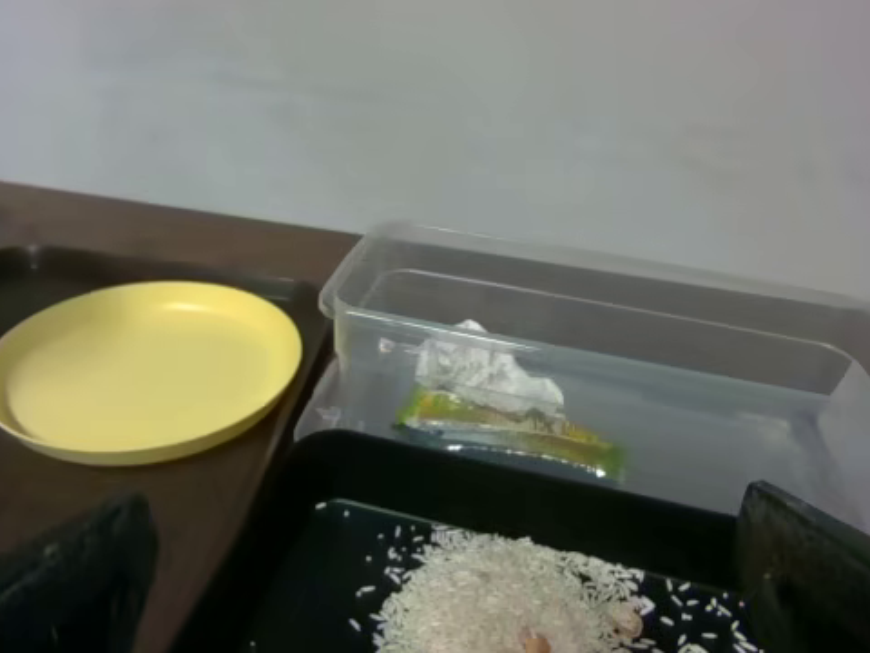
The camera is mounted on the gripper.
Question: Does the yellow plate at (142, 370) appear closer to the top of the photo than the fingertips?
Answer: yes

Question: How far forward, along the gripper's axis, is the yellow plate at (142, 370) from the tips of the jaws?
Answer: 25.7 centimeters

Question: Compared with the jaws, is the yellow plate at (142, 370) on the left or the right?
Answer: left

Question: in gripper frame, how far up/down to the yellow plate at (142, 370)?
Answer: down: 11.3 centimeters

